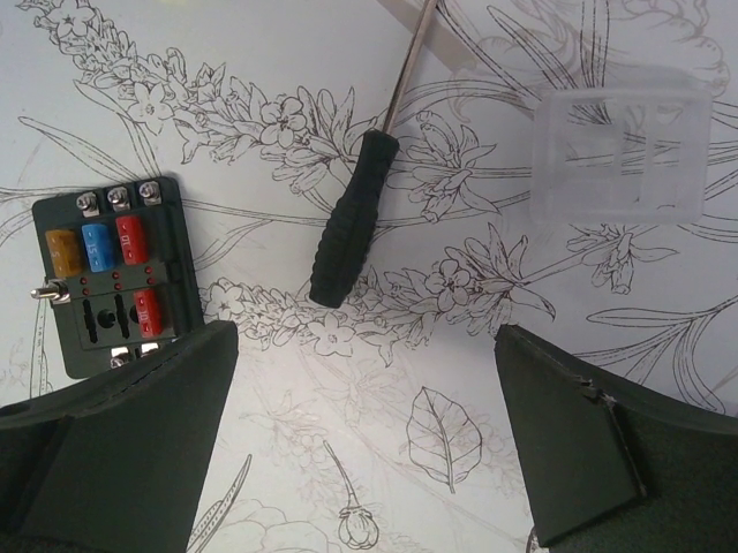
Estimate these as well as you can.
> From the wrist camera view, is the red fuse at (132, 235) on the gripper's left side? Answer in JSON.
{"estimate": true}
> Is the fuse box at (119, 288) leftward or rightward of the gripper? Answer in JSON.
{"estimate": "left"}
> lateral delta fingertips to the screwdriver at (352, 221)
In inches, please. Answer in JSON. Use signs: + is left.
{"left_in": 0.1}
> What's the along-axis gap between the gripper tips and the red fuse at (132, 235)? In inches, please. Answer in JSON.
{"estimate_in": 1.8}
